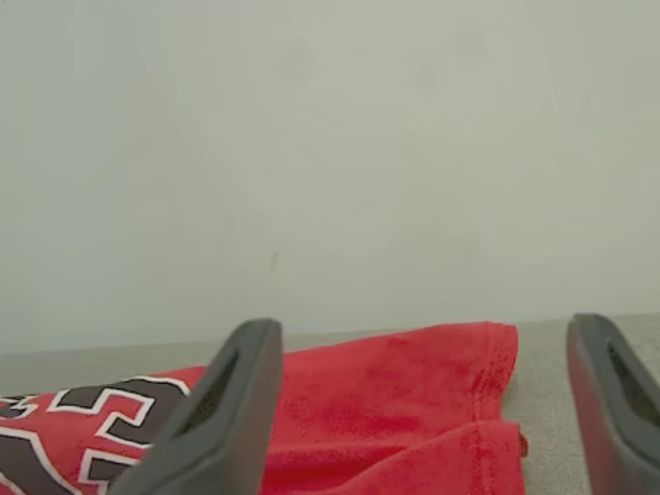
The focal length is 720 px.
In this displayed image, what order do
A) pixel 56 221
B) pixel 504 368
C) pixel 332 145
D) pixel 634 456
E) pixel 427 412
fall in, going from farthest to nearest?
pixel 56 221 > pixel 332 145 > pixel 504 368 > pixel 427 412 > pixel 634 456

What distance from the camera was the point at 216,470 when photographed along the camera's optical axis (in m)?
0.084

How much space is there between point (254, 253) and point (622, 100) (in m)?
0.349

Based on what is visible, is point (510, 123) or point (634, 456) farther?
point (510, 123)

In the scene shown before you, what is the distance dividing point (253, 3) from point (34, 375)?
0.331 meters

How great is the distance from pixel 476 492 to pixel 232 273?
0.456m

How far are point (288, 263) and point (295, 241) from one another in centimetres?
2.2

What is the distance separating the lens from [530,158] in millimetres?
606

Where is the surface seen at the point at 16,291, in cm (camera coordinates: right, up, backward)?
(-28.9, -4.3, -72.3)

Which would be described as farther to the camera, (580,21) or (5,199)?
(5,199)

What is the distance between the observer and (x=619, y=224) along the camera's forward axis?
1.990 feet

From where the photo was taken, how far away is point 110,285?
27.78 inches

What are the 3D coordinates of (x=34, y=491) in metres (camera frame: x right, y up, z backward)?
(-0.109, -0.091, -0.277)

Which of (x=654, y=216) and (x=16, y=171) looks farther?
(x=16, y=171)

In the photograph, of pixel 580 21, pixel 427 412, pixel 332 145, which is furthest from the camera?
pixel 332 145

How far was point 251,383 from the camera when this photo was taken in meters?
0.097

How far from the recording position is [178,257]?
68.7 cm

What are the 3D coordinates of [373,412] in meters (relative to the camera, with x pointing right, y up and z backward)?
(0.019, -0.073, -0.314)

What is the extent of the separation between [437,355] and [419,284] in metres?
0.308

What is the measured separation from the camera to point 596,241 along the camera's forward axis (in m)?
0.615

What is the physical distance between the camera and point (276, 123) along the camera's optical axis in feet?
2.088

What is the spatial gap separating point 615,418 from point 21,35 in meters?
0.666

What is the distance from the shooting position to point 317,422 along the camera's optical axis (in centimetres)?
31.1
